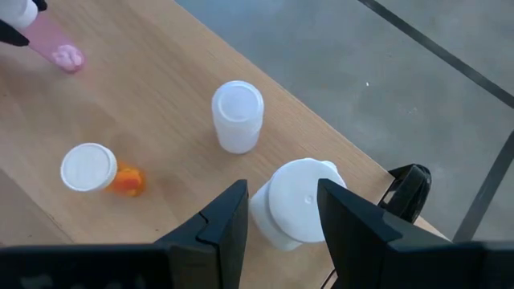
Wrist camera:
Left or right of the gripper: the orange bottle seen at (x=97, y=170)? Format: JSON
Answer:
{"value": "left"}
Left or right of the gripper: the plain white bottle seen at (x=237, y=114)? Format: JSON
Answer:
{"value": "left"}
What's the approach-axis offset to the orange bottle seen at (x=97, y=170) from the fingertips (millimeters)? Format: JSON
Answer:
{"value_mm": 29}
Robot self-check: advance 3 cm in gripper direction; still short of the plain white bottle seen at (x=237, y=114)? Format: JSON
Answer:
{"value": true}
